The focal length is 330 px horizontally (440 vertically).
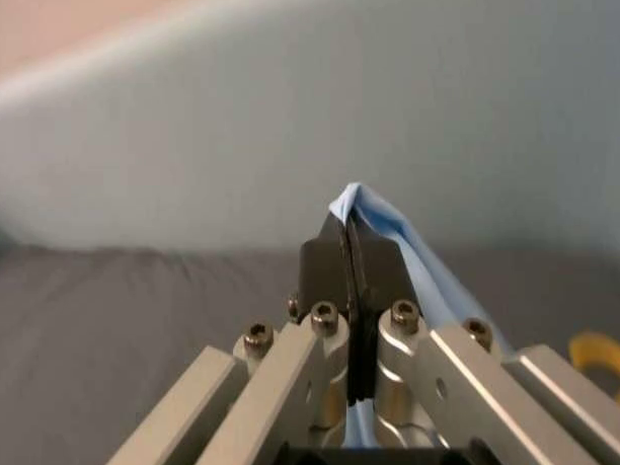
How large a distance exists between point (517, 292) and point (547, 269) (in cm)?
5.8

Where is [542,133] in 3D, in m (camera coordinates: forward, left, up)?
(0.438, -0.313, 0.100)

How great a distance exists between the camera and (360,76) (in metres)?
0.486

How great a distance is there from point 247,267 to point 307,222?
152mm

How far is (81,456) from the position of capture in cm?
49.0

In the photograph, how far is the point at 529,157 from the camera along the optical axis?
1.502ft

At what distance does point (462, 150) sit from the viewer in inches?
19.05

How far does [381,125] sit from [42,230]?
42.61 inches

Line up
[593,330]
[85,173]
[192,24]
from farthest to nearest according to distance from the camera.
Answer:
1. [85,173]
2. [192,24]
3. [593,330]

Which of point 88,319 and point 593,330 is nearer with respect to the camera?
point 593,330

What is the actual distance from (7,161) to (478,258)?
3.869 ft

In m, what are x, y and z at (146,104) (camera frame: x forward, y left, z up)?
(0.649, 0.323, 0.189)

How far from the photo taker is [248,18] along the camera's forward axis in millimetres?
508

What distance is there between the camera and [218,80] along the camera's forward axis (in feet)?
1.871

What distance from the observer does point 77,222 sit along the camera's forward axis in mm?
925

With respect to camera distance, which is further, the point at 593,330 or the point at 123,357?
the point at 123,357

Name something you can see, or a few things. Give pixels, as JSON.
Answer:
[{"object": "yellow hanger", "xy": [598, 345]}]

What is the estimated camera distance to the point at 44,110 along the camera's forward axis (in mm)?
757
